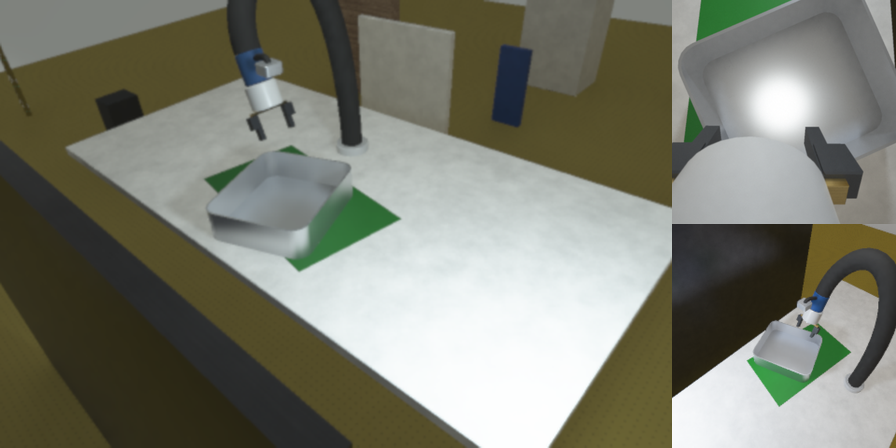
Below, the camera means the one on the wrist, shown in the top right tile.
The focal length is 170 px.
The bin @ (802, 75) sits 12 inches from the camera.
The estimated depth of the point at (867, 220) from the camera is 13 inches.
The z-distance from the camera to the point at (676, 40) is 12 inches.
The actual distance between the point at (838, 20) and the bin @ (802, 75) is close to 5 inches.
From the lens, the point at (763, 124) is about 12 inches away.
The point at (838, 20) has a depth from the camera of 12 inches.
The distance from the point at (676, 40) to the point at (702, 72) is 3 inches.
